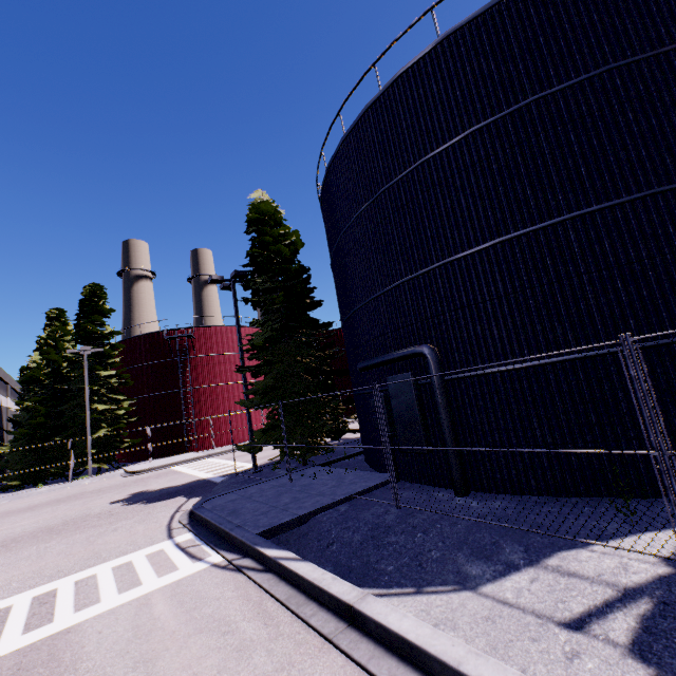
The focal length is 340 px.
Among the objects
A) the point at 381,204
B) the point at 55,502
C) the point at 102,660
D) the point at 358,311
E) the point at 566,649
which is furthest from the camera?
the point at 55,502

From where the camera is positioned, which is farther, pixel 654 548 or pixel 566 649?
pixel 654 548

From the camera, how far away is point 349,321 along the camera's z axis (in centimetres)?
1375

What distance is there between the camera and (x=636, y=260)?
23.3 ft

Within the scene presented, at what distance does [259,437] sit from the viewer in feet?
52.0

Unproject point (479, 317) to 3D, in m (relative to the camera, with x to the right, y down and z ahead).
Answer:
(3.60, -0.53, 8.63)

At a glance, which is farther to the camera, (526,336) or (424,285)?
(424,285)

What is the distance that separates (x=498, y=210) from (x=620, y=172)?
96.3 inches

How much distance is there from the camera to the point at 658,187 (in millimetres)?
7090

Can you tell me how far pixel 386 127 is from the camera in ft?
35.2

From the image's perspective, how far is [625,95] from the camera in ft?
24.5

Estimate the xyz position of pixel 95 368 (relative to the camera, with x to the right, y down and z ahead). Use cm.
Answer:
(-2076, 258, 2895)

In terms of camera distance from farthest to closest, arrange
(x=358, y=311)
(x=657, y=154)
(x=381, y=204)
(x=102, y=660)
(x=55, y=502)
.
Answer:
(x=55, y=502) → (x=358, y=311) → (x=381, y=204) → (x=657, y=154) → (x=102, y=660)

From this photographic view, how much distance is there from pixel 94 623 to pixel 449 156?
1266cm

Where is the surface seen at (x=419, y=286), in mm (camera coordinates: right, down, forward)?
(2388, -1494, 9859)

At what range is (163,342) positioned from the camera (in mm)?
33656

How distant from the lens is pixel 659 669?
3.50 m

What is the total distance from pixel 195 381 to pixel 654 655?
113ft

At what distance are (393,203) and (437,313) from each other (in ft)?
12.6

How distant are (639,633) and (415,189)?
32.5 feet

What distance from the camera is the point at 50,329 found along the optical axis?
108ft

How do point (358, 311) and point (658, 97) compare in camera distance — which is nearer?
point (658, 97)

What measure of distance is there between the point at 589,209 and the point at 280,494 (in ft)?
37.6
